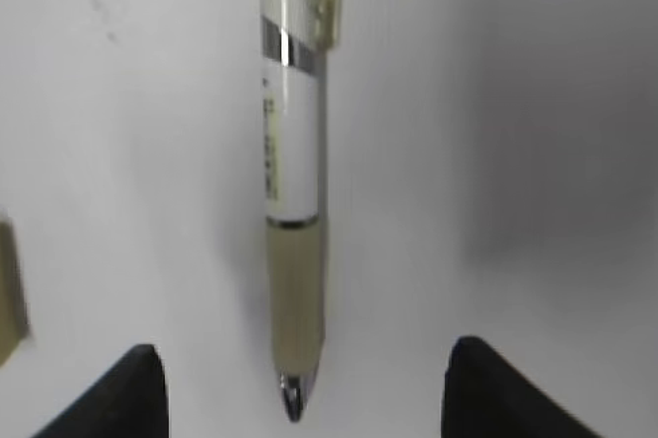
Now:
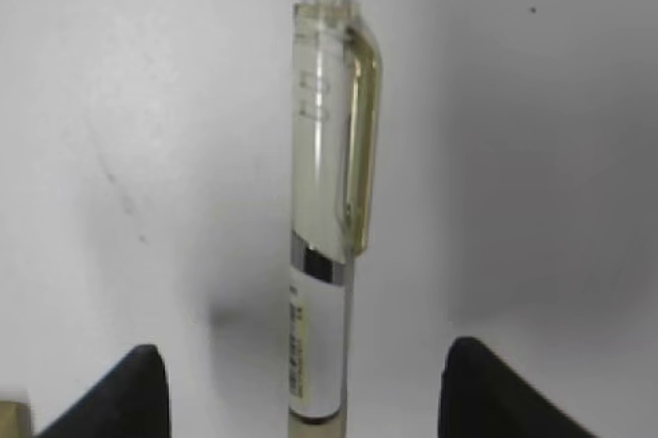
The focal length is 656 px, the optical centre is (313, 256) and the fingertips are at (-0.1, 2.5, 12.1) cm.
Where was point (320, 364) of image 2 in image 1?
[295, 161]
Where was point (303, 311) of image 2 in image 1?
[275, 104]
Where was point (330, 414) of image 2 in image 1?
[307, 218]
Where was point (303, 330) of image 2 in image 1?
[276, 125]
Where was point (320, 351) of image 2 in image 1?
[295, 146]
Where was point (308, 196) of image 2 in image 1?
out of view
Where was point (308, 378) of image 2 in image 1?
[283, 178]
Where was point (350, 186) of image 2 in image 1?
out of view
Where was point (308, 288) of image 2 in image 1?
[280, 78]
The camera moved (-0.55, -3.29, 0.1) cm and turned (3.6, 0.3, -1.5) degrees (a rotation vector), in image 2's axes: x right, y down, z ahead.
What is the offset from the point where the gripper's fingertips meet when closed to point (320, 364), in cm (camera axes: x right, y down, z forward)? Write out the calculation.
Match in image 1: (295, 161)
Lens distortion: small
Corrected for the turn = (295, 161) rotated by (-3.6, -0.3, 1.5) degrees = (294, 202)
Parallax in y = 202 - 364 = -162 px
Pixels from centre = 202 - 256 = -54 px
Depth = (focal length × move down - pixels from centre × move ahead) / parallax = (656 × (-3.29) - (-54) × 0.1) / (-162) = (-2158.24 - (-5.4)) / (-162) = -2152.84 / (-162) = 13.3 cm
Right of the camera = (x - centre x) × depth / focal length = (320 - 313) × 13.3 / 656 = 0.1 cm
Down from the camera = (y - centre y) × depth / focal length = (364 - 256) × 13.3 / 656 = 2.2 cm
From the fingertips = (right, down, depth) - fingertips = (0.1, 2.2, 13.3) - (-0.1, 2.5, 12.1) = (0.2, -0.3, 1.2) cm
Between the fingers? maybe
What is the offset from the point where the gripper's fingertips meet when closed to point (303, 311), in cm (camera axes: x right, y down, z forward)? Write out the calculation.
Match in image 1: (275, 104)
Lens distortion: small
Corrected for the turn = (275, 104) rotated by (-3.6, -0.3, 1.5) degrees = (275, 146)
Parallax in y = 146 - 311 = -165 px
Pixels from centre = 146 - 256 = -110 px
Depth = (focal length × move down - pixels from centre × move ahead) / parallax = (656 × (-3.29) - (-110) × 0.1) / (-165) = (-2158.24 - (-11)) / (-165) = -2147.24 / (-165) = 13.0 cm
Right of the camera = (x - centre x) × depth / focal length = (303 - 313) × 13.0 / 656 = -0.2 cm
Down from the camera = (y - centre y) × depth / focal length = (311 - 256) × 13.0 / 656 = 1.1 cm
From the fingertips = (right, down, depth) - fingertips = (-0.2, 1.1, 13.0) - (-0.1, 2.5, 12.1) = (-0.1, -1.4, 0.9) cm
Between the fingers? maybe
